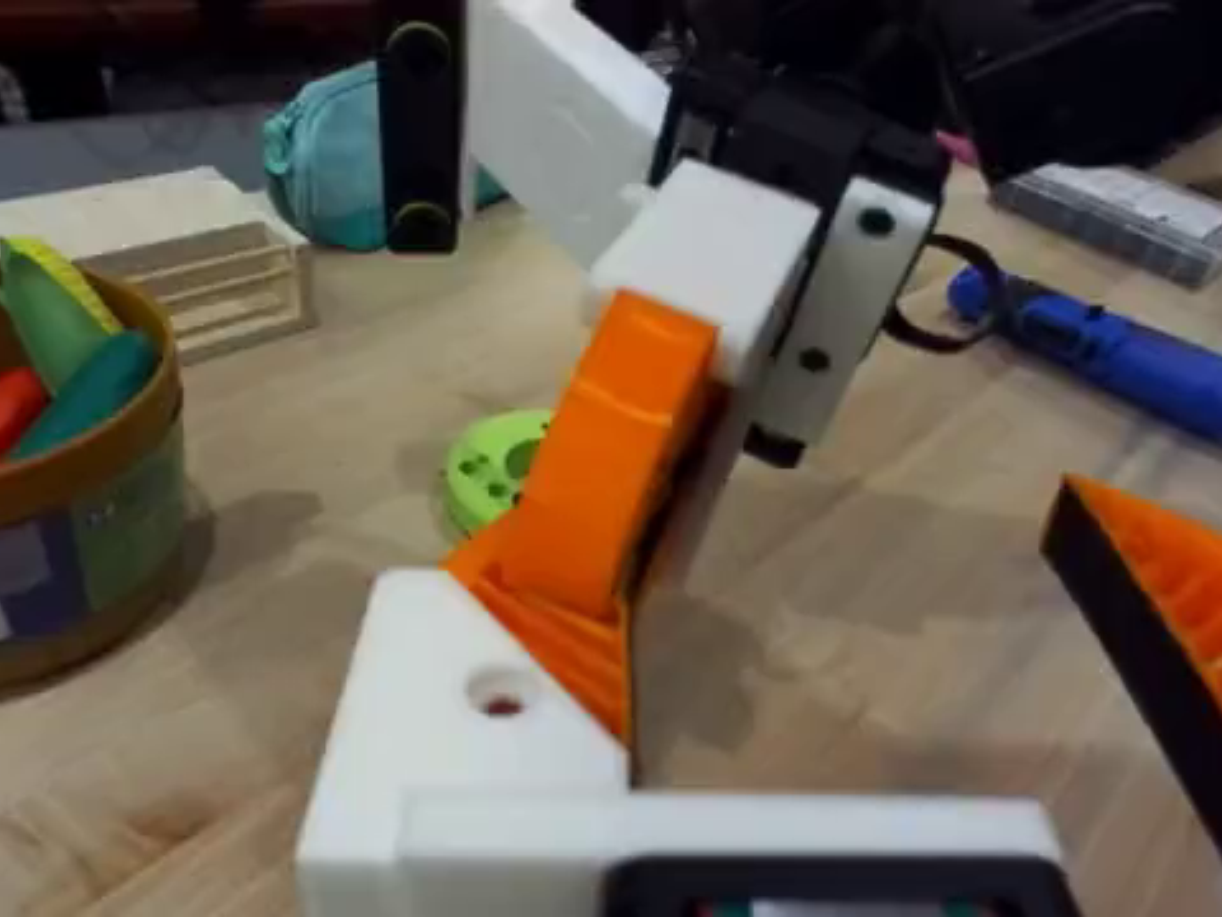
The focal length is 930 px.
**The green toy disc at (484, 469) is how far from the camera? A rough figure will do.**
41 centimetres.

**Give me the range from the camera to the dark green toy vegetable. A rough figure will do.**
31 centimetres.

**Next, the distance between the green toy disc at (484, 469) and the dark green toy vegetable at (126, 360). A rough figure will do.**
15 centimetres.

